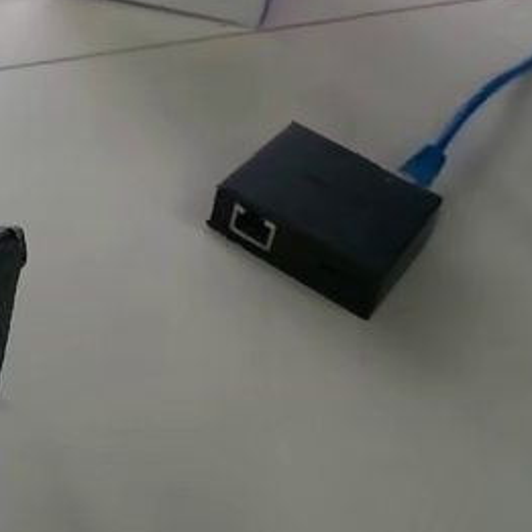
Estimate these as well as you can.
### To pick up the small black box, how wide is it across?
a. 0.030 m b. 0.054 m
b.

